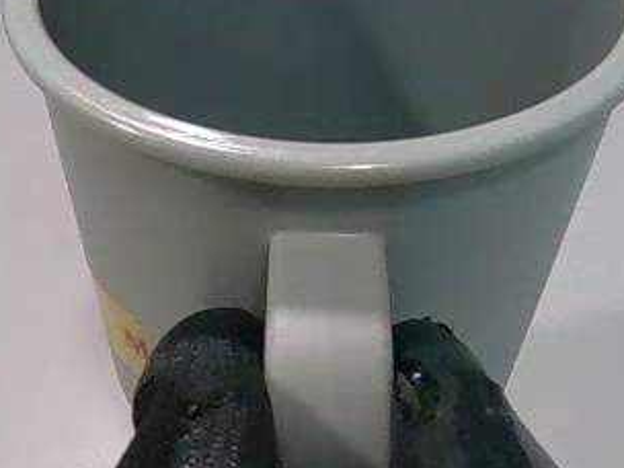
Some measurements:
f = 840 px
[INFO] the grey mug at (333, 124) depth from viewpoint (mm): 172
[INFO] the spot at pixel (310, 397) depth from viewpoint (mm): 73
[INFO] the spot at pixel (510, 430) depth from viewpoint (mm): 68
[INFO] the spot at pixel (563, 140) depth from viewpoint (mm): 90
